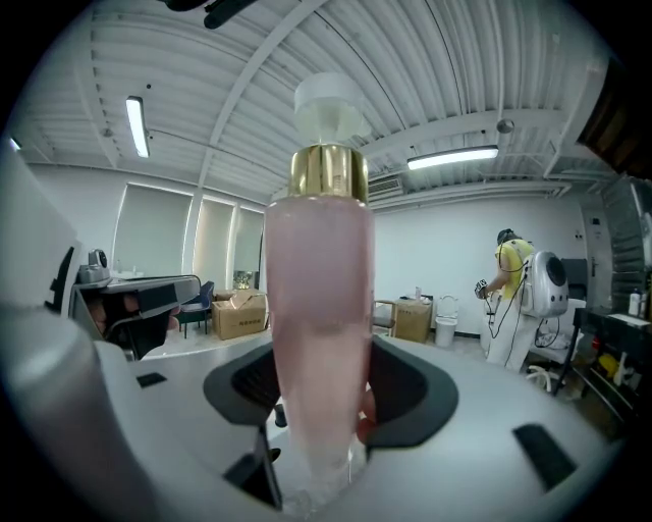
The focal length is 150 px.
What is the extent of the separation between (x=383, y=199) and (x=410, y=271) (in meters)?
1.572

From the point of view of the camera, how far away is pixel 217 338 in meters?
1.859

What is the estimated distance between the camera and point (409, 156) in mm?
1980

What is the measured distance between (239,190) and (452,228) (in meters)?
4.618

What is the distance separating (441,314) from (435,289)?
52.7 centimetres

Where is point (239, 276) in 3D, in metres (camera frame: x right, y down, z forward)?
(-2.323, 0.421, 3.638)

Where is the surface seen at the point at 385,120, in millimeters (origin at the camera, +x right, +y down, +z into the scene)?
(675, -1699, 1433)

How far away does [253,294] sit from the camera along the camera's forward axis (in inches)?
92.17

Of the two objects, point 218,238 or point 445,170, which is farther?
point 218,238

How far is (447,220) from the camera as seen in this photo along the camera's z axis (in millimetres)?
2485

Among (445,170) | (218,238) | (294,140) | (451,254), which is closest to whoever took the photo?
(294,140)

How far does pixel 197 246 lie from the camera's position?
111.47 inches

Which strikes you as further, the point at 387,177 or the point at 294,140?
the point at 387,177

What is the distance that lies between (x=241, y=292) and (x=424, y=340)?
3120mm

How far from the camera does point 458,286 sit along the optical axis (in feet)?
7.579

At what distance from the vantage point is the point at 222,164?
7.415ft

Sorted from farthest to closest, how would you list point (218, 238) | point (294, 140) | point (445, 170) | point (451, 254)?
point (218, 238)
point (451, 254)
point (445, 170)
point (294, 140)

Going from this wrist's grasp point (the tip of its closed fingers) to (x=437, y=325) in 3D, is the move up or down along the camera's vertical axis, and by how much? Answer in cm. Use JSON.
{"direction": "down", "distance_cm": 100.0}

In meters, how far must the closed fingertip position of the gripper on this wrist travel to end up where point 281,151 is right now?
2.777

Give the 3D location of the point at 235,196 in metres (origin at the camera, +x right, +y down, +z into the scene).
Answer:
(-2.340, -1.597, 3.327)

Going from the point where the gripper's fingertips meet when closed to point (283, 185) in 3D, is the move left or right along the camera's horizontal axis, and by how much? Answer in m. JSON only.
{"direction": "left", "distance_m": 1.036}

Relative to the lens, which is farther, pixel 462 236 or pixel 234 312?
pixel 462 236

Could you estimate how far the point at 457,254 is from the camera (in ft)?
7.730

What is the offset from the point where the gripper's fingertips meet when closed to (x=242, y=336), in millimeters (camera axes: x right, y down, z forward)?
(-1381, 1168, 2019)

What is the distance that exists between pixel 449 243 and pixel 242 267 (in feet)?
15.371

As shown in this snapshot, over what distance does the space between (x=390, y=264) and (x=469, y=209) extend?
1924 millimetres

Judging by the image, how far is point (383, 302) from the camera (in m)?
2.299
